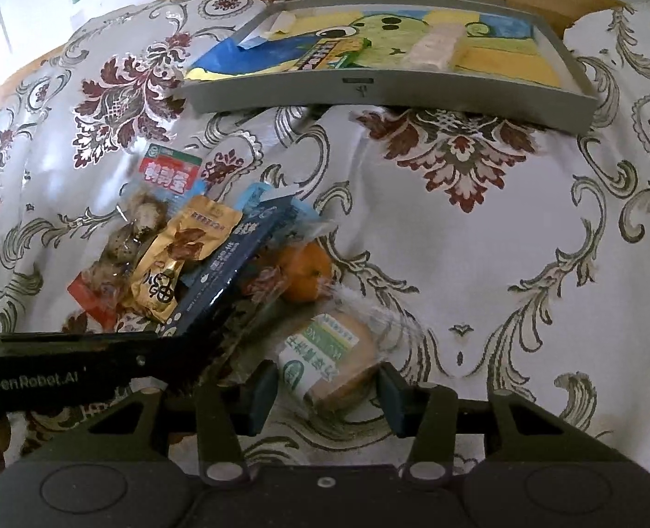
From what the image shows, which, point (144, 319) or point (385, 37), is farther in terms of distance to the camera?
point (385, 37)

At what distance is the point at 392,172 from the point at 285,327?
125 millimetres

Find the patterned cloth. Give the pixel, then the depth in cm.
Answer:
(485,257), 19.0 cm

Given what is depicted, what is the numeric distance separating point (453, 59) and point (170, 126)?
0.921 feet

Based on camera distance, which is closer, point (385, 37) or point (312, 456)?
point (312, 456)

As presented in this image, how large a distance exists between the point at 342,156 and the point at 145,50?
31.1 centimetres

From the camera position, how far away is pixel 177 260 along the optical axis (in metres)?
0.22

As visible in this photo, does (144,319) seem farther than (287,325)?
Yes

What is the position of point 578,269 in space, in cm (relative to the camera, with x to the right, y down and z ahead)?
(15.5, 0.0, 17.0)

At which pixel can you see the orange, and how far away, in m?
(306, 270), 0.199 m

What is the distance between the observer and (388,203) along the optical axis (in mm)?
223

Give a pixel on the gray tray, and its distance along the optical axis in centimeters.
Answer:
[383, 97], 23.8 centimeters

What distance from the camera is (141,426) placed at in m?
0.07

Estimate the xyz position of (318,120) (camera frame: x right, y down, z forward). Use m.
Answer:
(-0.005, -0.116, 0.261)

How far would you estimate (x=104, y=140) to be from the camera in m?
0.29

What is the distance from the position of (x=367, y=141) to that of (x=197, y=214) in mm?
137

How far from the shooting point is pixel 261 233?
197mm

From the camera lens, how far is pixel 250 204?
0.24 m

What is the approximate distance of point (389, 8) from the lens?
36.0cm

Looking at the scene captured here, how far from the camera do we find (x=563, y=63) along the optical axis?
8.98 inches

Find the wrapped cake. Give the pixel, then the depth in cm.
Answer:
(332, 363), 13.2 cm
